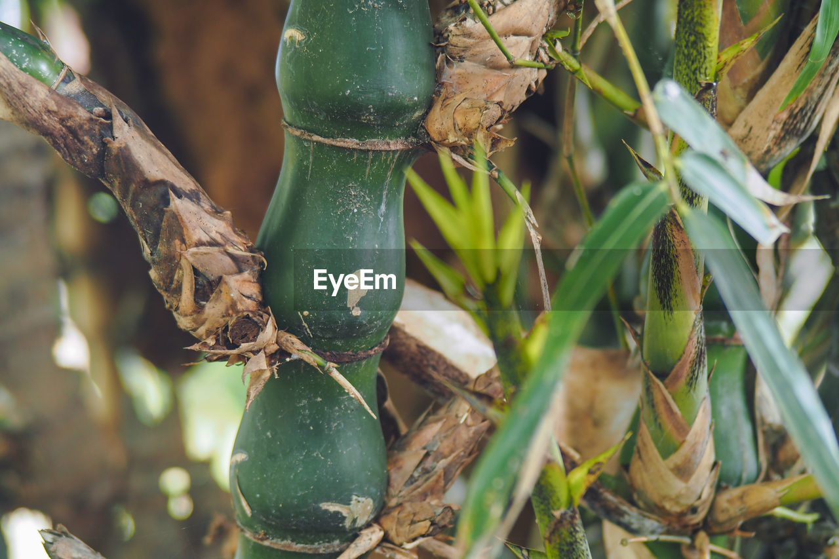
estimated depth of the green bamboo leaf near column 553, row 362	12.9 inches.
depth to the spot at column 354, row 28	18.5 inches.
the spot at column 402, row 82 to the green bamboo leaf near column 553, row 362 dist	8.4 inches.
distance from camera to the spot at column 402, row 82	18.8 inches.
the spot at column 489, row 65 camera range	19.4 inches.
